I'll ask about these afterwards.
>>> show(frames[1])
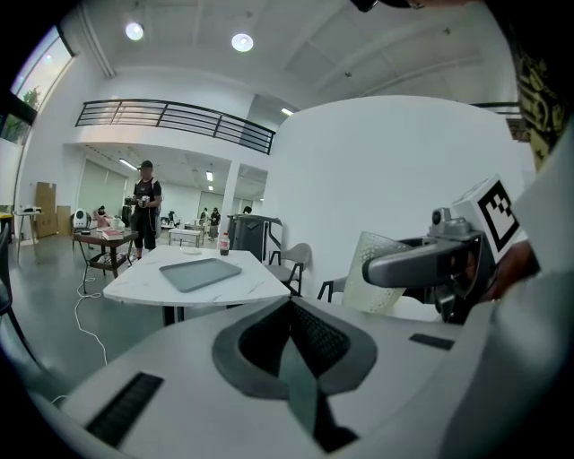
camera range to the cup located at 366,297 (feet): 0.5
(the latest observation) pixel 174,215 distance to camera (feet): 16.6
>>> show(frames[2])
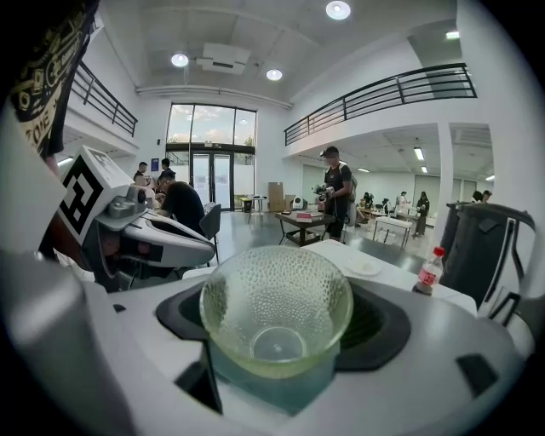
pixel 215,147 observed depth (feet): 14.8
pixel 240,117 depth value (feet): 15.1
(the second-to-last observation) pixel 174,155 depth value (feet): 8.9
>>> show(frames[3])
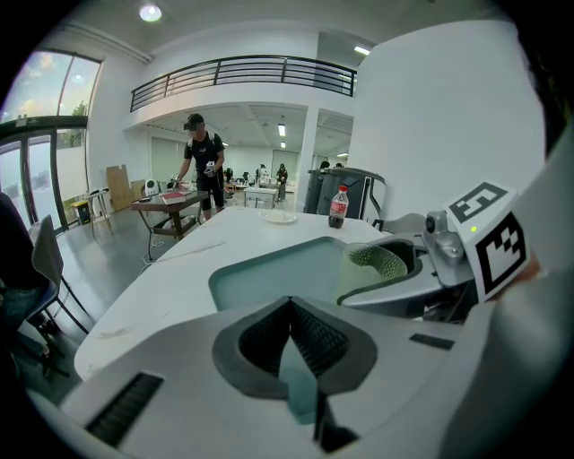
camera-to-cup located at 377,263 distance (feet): 0.5
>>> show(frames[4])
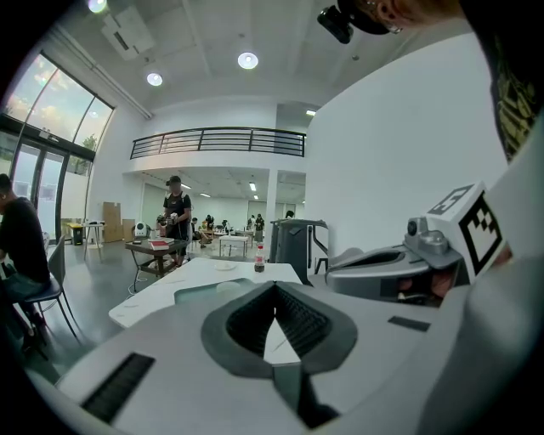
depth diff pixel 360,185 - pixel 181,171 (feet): -7.2
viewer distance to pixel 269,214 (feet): 10.4
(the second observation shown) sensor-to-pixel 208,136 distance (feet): 14.1
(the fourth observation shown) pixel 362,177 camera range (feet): 4.1
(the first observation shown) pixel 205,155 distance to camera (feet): 8.9
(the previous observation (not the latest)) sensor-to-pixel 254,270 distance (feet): 0.8
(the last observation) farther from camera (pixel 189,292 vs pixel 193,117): pixel 193,117
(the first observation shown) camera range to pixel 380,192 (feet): 3.4
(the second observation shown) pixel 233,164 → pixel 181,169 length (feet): 6.8
